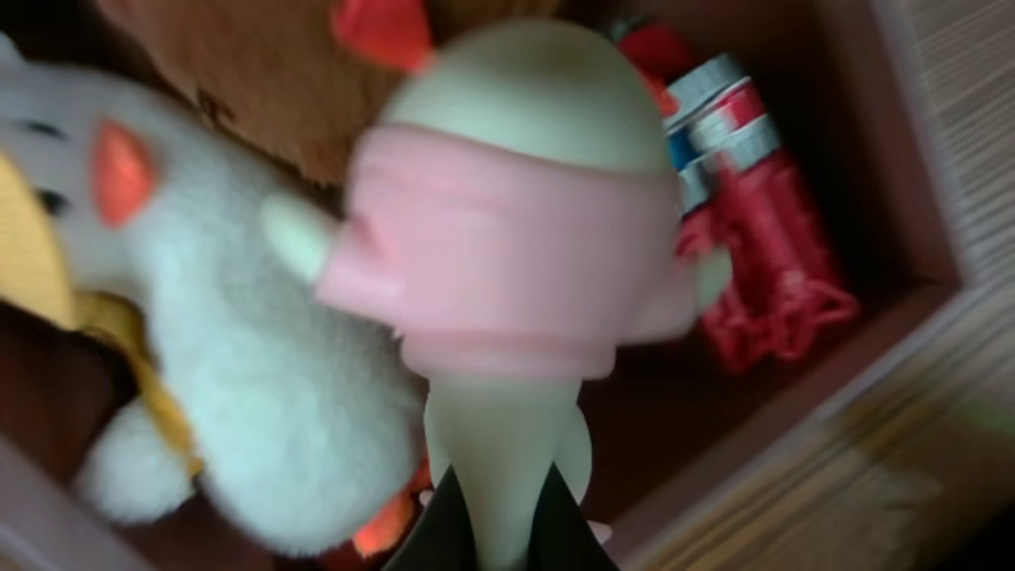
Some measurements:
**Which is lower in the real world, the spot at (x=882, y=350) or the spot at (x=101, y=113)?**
The spot at (x=101, y=113)

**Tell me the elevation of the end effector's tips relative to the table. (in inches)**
About 3.9 inches

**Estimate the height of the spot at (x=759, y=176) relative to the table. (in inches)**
About 2.8 inches

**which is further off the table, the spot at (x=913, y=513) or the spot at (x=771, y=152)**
The spot at (x=771, y=152)

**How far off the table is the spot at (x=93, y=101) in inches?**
About 2.4 inches

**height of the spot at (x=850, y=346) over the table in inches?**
About 3.1 inches

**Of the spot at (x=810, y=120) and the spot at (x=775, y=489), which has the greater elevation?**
The spot at (x=810, y=120)

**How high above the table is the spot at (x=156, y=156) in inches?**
About 2.5 inches

